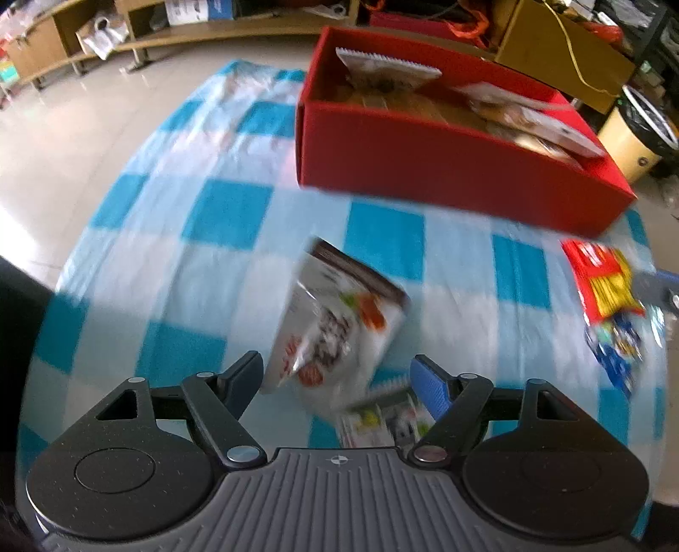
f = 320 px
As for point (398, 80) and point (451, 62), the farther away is point (451, 62).
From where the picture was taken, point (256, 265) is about 19.3 centimeters away.
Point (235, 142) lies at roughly 23.5 centimeters from the camera.
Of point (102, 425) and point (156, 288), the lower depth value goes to point (102, 425).
